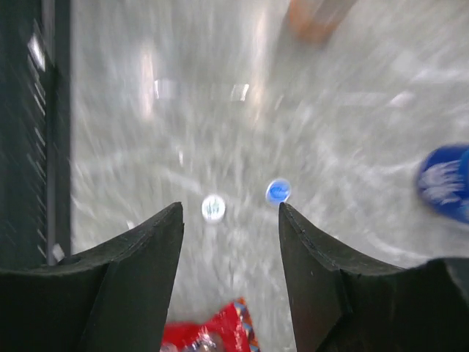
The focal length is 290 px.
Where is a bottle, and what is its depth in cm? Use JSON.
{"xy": [442, 181], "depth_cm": 33.5}
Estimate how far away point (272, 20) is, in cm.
35.7
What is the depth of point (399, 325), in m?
0.041
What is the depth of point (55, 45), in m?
0.345
